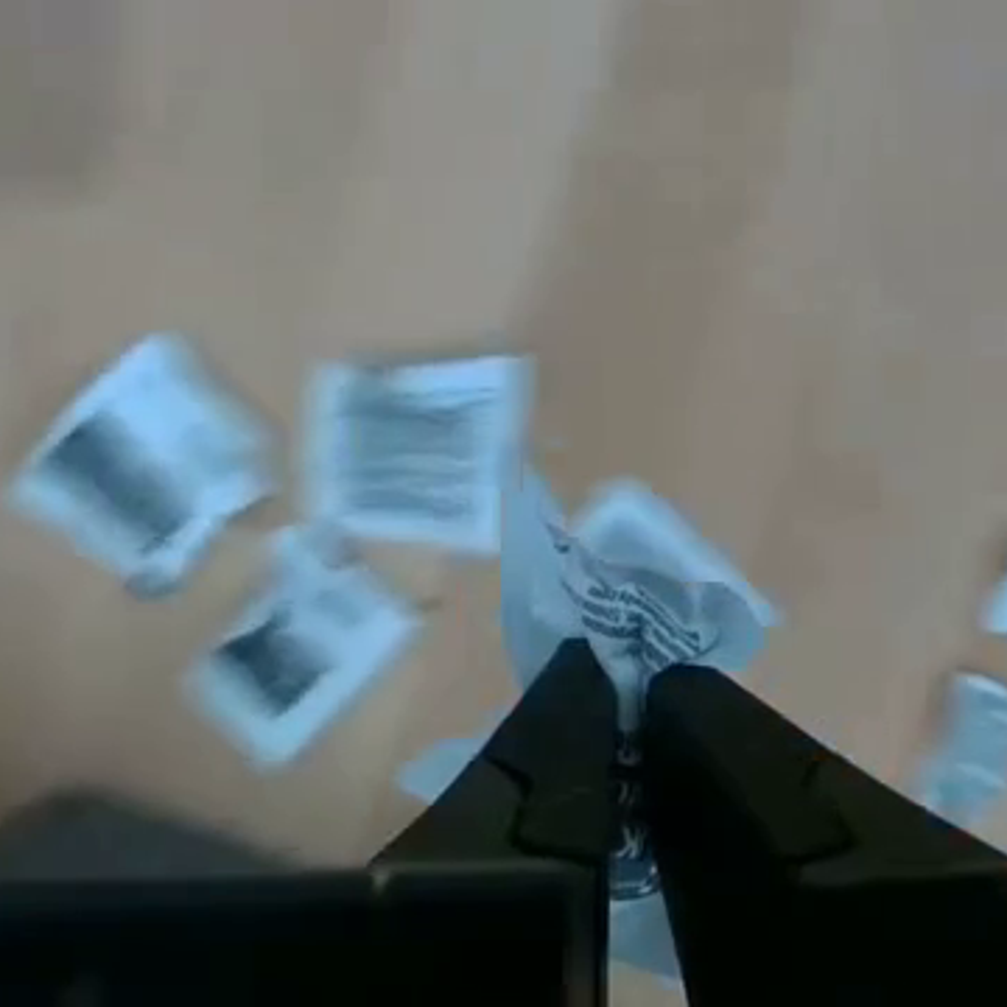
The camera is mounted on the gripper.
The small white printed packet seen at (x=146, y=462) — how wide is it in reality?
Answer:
2.3 in
